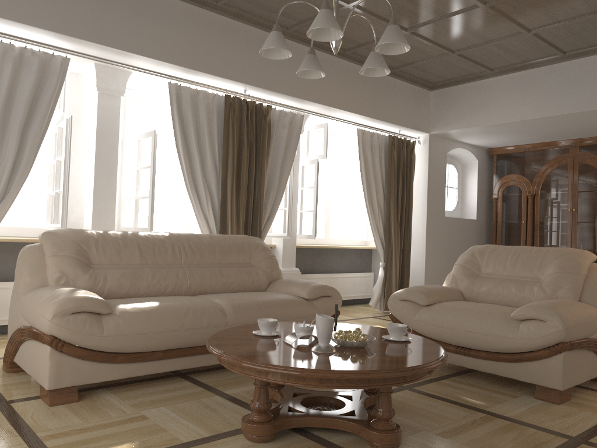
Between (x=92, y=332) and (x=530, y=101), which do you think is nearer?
(x=92, y=332)

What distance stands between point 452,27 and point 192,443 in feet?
13.9

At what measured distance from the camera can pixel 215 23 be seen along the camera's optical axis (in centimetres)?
459

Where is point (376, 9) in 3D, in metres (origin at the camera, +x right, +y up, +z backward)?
(0.68, 1.86, -4.50)

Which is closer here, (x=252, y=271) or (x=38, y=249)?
(x=38, y=249)

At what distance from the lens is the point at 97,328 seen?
2.72 m

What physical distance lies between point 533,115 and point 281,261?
10.5 ft

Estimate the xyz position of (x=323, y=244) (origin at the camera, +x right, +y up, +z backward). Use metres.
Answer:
(0.34, -0.27, -6.88)

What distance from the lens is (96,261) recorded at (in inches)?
132

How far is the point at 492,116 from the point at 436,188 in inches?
47.0

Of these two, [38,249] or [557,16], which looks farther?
[557,16]

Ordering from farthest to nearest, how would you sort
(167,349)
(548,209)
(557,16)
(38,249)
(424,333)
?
(548,209), (557,16), (424,333), (38,249), (167,349)

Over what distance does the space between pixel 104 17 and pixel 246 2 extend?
1.20 meters

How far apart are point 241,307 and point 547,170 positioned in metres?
5.34

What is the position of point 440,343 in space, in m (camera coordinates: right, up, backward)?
(0.98, -0.82, -3.55)

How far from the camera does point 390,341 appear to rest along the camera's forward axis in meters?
2.61

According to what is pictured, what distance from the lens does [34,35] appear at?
3786mm

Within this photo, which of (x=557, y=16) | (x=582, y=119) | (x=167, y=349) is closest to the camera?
(x=167, y=349)

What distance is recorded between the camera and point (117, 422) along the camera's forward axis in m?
2.42

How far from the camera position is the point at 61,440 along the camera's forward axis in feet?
7.22

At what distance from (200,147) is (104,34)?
4.05 feet

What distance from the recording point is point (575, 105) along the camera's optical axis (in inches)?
211

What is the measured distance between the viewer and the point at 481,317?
3.34 m
